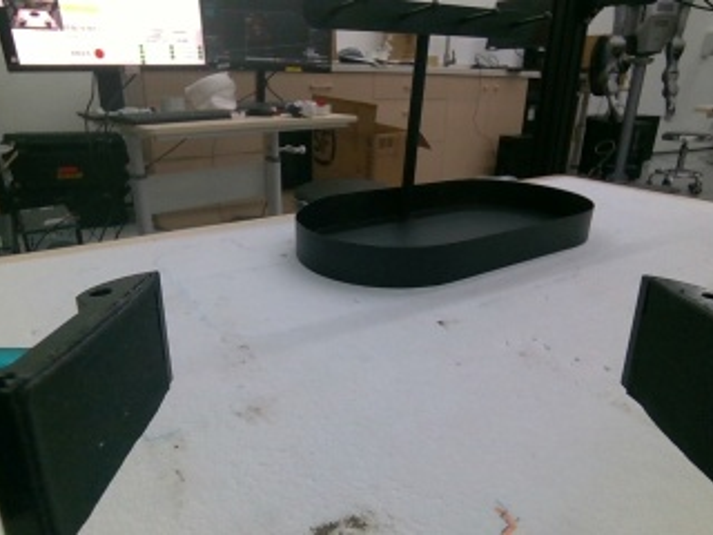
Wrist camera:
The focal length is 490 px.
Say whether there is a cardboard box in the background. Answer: Yes, there is.
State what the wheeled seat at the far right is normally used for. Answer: Sitting on
Please report the distance between the lens and the spot at pixel (x=375, y=259). [centimetres] Return JSON. Answer: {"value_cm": 34}
From the camera's point of view, is the point @ (x=105, y=32) more than 360 cm away? Return JSON. Answer: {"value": false}
which of the desk @ (x=210, y=125) and the spot at pixel (x=584, y=114) does the camera see from farther away
Return JSON. Answer: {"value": "spot at pixel (x=584, y=114)"}
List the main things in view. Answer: Black tray, white tabletop, gripper fingers, monitors, desk, cardboard box, cabinets, stool
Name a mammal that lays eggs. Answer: Platypus
